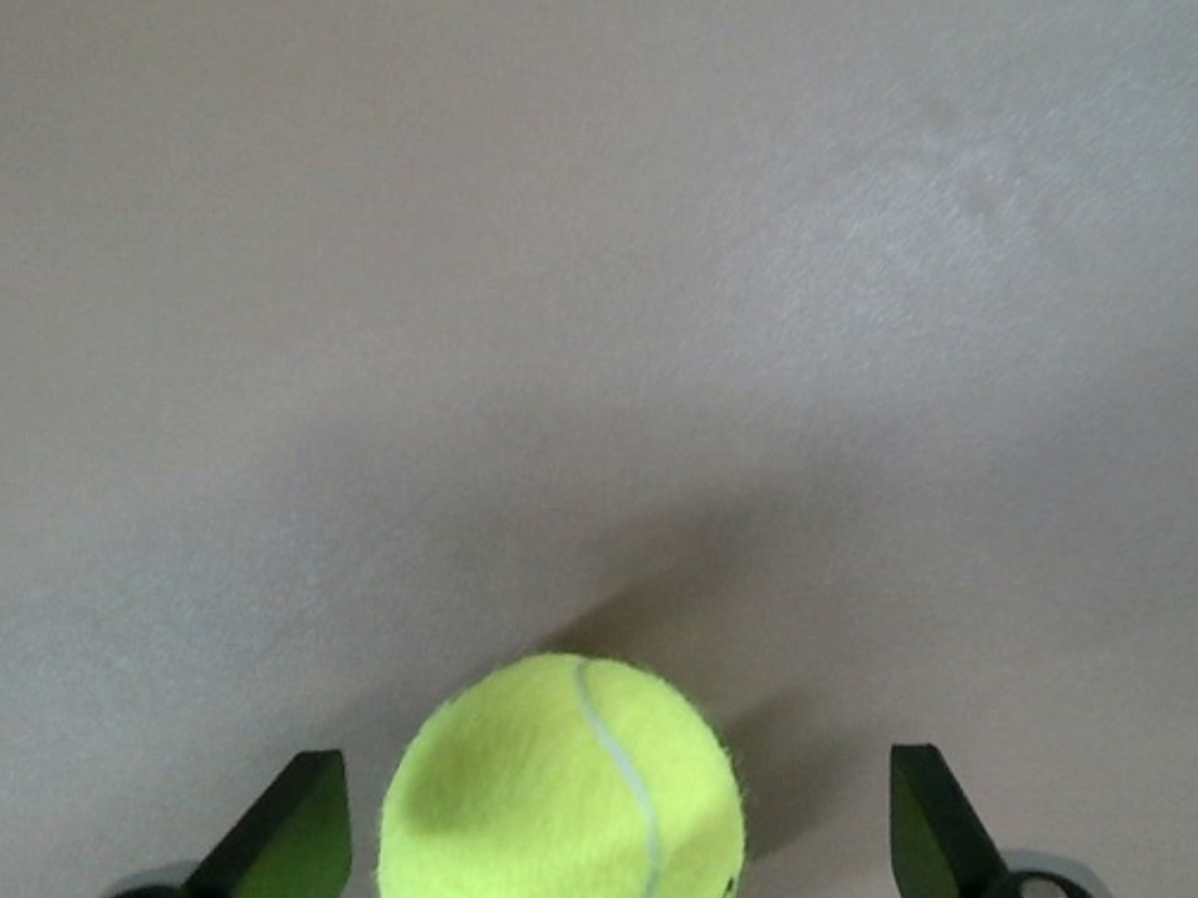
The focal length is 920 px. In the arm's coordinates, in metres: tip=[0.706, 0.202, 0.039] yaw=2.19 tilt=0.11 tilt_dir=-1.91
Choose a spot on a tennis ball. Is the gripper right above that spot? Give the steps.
Tennis ball: at (564, 825)
Where the gripper would land: (620, 763)
Error right in the picture ≈ -0.008 m
Error up in the picture ≈ -0.005 m
Picture right, in the arm's axes = (cos(yaw), sin(yaw)) = (cos(2.19), sin(2.19)) = (-0.580, 0.814)
Picture up, in the arm's axes = (-sin(yaw), cos(yaw)) = (-0.814, -0.580)
Move = error right × picture right + error up × picture up = -0.008 × (-0.580, 0.814) + (-0.005) × (-0.814, -0.580) = (0.009, -0.004) m
Goal = tip + move = (0.706, 0.202) + (0.009, -0.004) = (0.715, 0.198) m
Distance to move = √(0.009² + (-0.004)²) = 0.010 m
Lined up (within 0.02 m)? 0.010 < 0.02, so yes
